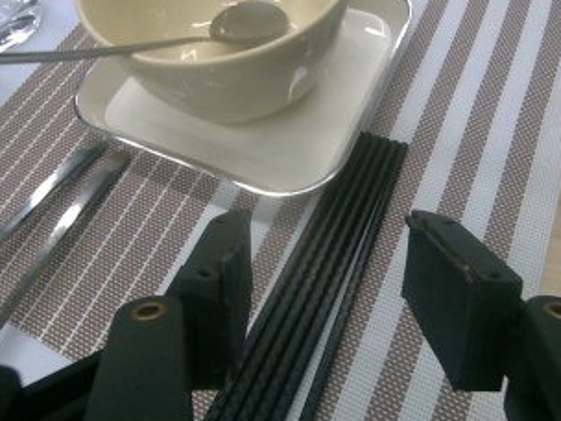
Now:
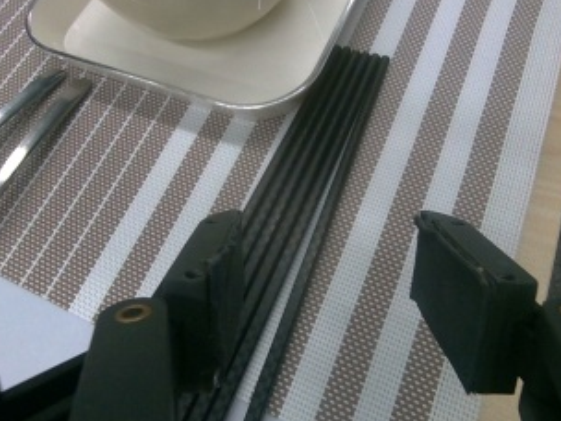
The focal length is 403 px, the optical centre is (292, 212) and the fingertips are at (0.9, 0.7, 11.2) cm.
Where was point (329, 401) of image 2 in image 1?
out of view
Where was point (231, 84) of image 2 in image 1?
[260, 162]
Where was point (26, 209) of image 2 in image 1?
[67, 277]
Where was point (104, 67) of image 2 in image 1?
[141, 141]
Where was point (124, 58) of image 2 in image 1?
[160, 133]
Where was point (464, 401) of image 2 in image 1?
out of view
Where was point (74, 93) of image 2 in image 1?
[114, 164]
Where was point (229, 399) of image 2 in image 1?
out of view
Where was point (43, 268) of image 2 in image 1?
[82, 337]
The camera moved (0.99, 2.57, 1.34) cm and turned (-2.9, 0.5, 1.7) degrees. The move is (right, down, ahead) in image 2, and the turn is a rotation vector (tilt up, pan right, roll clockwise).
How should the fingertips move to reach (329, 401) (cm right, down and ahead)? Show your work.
Same point in image 1: out of view, so can't triangulate
Depth ≈ 13.5 cm
Right of the camera = (x − centre x) × depth ÷ focal length = (329 − 292) × 13.5 ÷ 403 = 1.2 cm
Down from the camera = (y − centre y) × depth ÷ focal length = (401 − 212) × 13.5 ÷ 403 = 6.3 cm
From the fingertips = (right, down, depth) − fingertips = (1.2, 6.3, 13.5) − (0.9, 0.7, 11.2) = (0.3, 5.6, 2.3) cm
Between the fingers? no
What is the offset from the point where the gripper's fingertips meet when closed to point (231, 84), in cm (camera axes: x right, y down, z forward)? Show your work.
Same point in image 1: (260, 162)
Lens distortion: small
Without the rotation = (260, 162) rotated by (2.9, -0.5, -1.7) degrees = (254, 142)
Parallax in y = 142 − 84 = 58 px
Pixels from centre = 142 − 212 = -70 px
Depth = (focal length × move down − pixels from centre × move ahead) ÷ parallax = (403 × 2.57 − (-70) × 1.34) ÷ 58 = (1035.71 − (-93.8)) ÷ 58 = 1129.51 ÷ 58 = 19.5 cm
Right of the camera = (x − centre x) × depth ÷ focal length = (231 − 292) × 19.5 ÷ 403 = -3.0 cm
Down from the camera = (y − centre y) × depth ÷ focal length = (84 − 212) × 19.5 ÷ 403 = -6.2 cm
From the fingertips = (right, down, depth) − fingertips = (-3.0, -6.2, 19.5) − (0.9, 0.7, 11.2) = (-3.9, -6.9, 8.3) cm
Between the fingers? no
